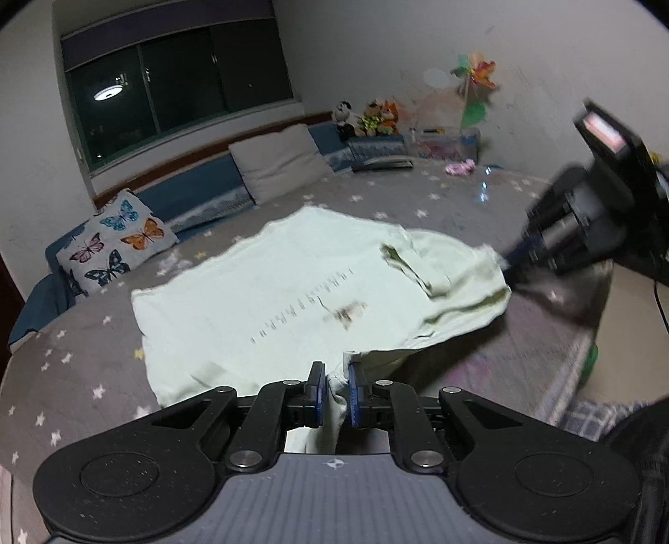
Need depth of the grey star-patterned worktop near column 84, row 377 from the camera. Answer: Close to 30.5 cm.
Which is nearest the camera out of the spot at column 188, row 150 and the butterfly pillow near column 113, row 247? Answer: the butterfly pillow near column 113, row 247
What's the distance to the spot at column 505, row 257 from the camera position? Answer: It's roughly 29.3 cm from the lens.
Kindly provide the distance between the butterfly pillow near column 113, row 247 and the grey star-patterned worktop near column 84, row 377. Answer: Roughly 134.5 cm in a straight line.
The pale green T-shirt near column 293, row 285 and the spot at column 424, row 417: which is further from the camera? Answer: Probably the pale green T-shirt near column 293, row 285.
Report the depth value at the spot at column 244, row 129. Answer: I'd estimate 242.5 cm.
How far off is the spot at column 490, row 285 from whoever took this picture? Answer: I'd say 27.5 cm.
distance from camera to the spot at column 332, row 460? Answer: 6.1 cm.
